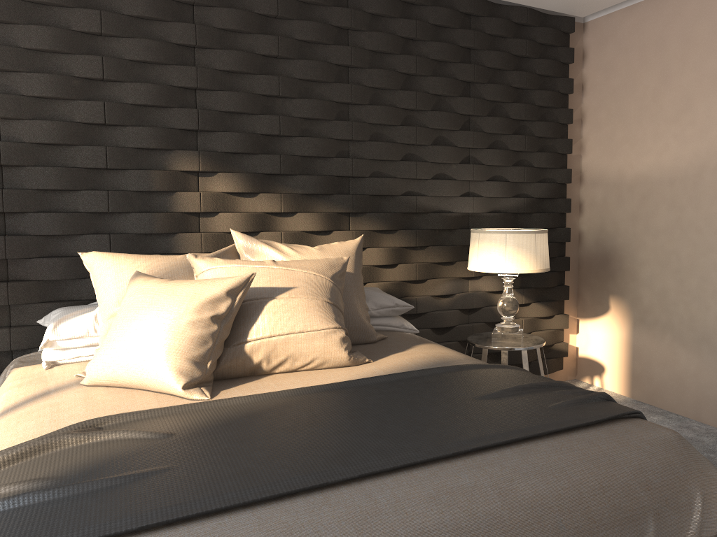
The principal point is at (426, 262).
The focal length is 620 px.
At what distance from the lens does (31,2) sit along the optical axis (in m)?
2.63

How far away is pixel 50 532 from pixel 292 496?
45 centimetres

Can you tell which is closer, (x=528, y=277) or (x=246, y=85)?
(x=246, y=85)

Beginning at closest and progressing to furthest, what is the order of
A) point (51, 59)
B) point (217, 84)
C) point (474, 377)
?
1. point (474, 377)
2. point (51, 59)
3. point (217, 84)

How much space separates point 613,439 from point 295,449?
87cm

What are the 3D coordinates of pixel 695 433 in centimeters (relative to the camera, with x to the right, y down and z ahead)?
(147, 93, 336)

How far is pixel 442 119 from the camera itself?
3.63 meters

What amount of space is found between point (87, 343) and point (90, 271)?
0.93ft

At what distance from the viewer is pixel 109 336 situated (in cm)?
203

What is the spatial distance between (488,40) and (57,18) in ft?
7.52

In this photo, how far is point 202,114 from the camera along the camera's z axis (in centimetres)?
298

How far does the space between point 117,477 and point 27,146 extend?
76.4 inches

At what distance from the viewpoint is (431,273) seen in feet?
12.2

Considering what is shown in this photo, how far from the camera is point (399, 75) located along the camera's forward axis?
350cm

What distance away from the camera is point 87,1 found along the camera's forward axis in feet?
8.98

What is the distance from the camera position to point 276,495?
1.30m

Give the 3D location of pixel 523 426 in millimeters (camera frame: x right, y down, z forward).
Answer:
(265, 450, 1682)

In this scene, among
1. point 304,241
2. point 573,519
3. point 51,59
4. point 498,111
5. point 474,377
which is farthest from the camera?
point 498,111

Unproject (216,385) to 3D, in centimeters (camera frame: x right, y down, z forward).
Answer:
(-71, 41, 207)

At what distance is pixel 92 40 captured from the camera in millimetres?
2760

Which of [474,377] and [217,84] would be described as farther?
[217,84]

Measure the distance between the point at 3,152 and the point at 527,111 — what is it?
2.83 meters

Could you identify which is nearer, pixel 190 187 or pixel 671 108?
pixel 190 187
